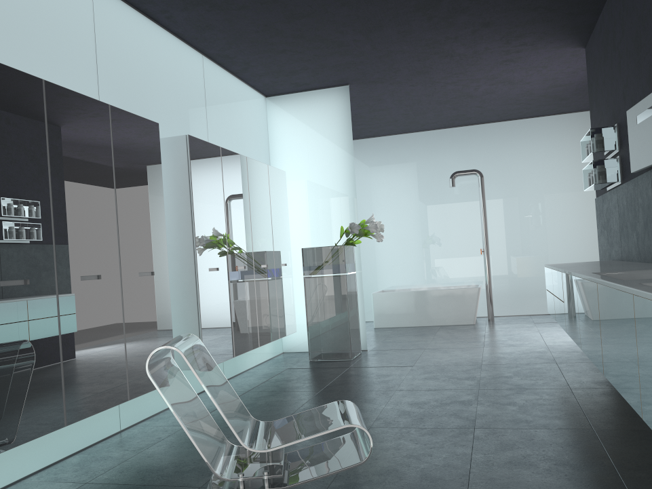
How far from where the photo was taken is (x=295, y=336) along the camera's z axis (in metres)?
8.75

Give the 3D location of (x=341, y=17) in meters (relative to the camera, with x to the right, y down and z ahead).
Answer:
(0.16, -2.33, 6.24)

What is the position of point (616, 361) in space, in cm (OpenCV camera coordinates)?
(147, 59, 303)

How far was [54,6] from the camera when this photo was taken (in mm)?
4609

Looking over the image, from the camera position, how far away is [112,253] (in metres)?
4.40

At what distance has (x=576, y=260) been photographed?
445 inches

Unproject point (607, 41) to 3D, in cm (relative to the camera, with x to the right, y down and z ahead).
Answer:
(296, -214, 636)

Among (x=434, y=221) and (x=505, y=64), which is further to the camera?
(x=434, y=221)

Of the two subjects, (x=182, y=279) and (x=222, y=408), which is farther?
(x=182, y=279)

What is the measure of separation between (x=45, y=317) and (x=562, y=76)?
795 centimetres

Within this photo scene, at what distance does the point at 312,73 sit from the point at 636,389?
6.29 m

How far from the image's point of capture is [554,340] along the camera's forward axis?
8.25 metres

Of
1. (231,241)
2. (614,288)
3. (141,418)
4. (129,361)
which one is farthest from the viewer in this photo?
(231,241)

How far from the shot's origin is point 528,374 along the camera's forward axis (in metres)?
6.10

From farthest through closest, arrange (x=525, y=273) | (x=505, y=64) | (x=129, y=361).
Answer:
1. (x=525, y=273)
2. (x=505, y=64)
3. (x=129, y=361)

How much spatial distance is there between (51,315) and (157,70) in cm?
311

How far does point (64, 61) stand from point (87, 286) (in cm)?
183

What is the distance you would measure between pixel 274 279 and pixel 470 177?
5796 millimetres

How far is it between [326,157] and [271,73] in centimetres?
143

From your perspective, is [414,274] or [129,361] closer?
[129,361]

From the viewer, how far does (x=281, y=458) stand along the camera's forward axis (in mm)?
3704

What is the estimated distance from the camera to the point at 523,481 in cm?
329

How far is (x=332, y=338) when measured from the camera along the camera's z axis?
25.5ft
